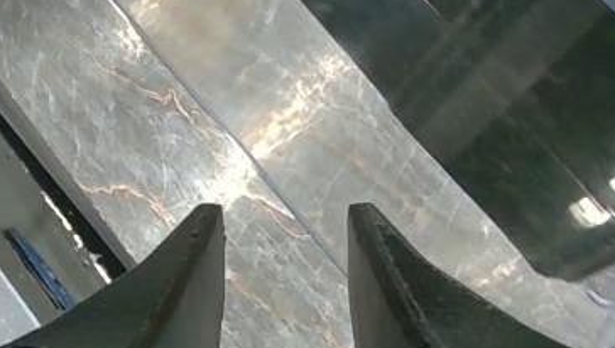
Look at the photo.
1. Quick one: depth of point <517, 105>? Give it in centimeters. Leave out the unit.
19.8
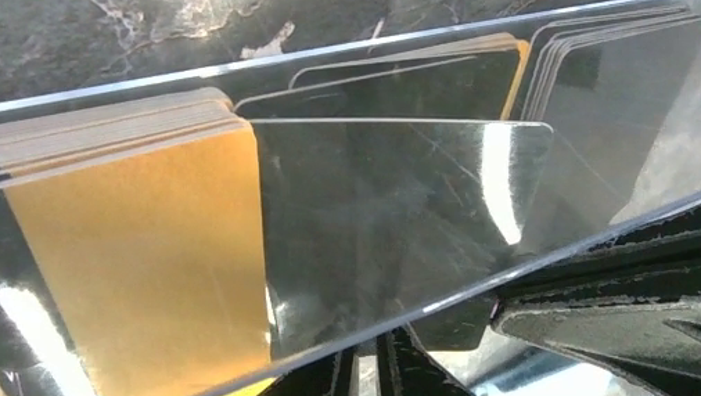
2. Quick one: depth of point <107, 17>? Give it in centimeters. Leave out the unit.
9.4
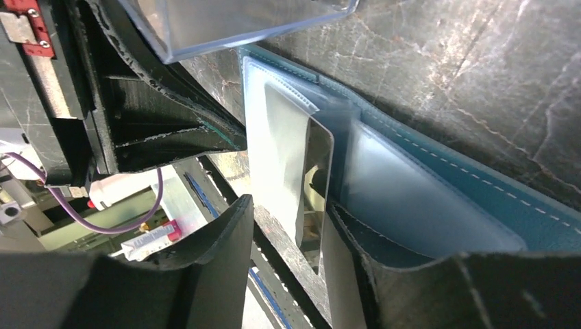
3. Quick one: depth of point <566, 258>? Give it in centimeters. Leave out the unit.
3.4
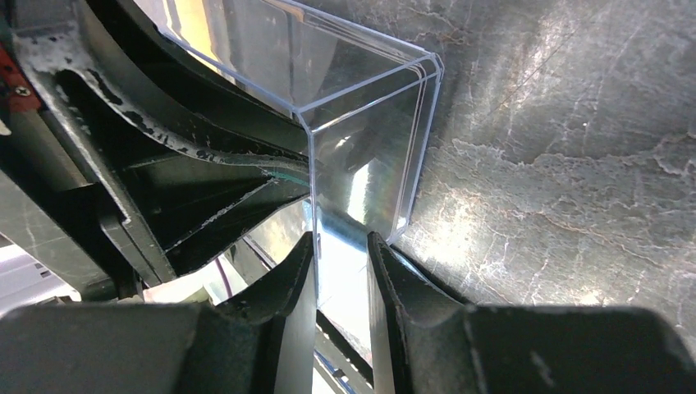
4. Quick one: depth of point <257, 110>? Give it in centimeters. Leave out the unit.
14.7
